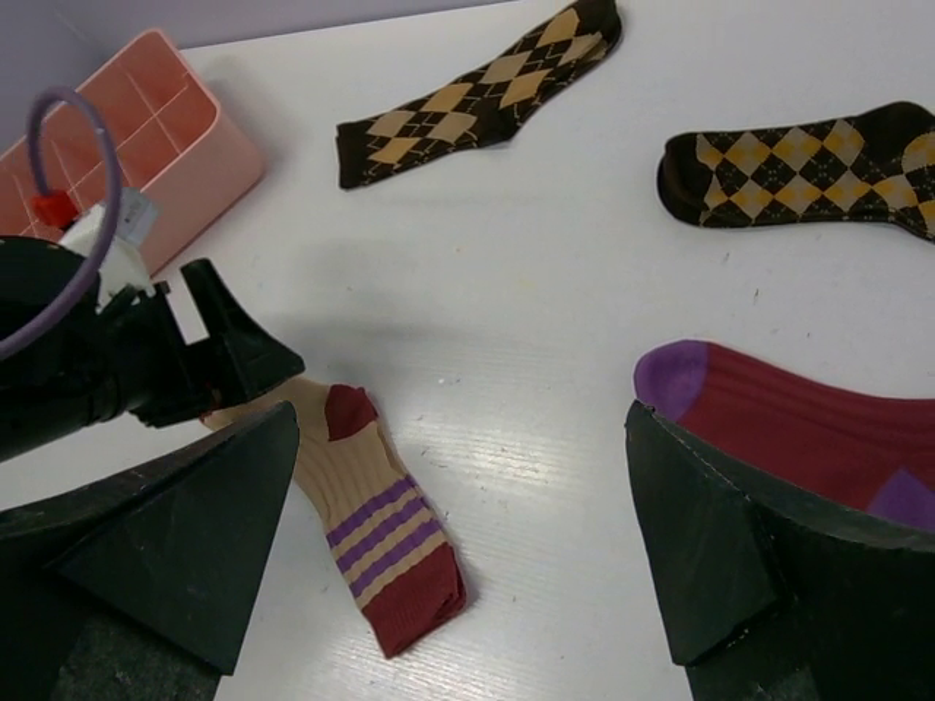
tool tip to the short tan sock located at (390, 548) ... 30 cm
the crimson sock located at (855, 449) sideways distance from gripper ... Right by 23 cm
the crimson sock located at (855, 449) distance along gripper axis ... 9 cm
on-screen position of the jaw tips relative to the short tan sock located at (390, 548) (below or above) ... Above
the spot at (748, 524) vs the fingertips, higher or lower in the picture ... Lower
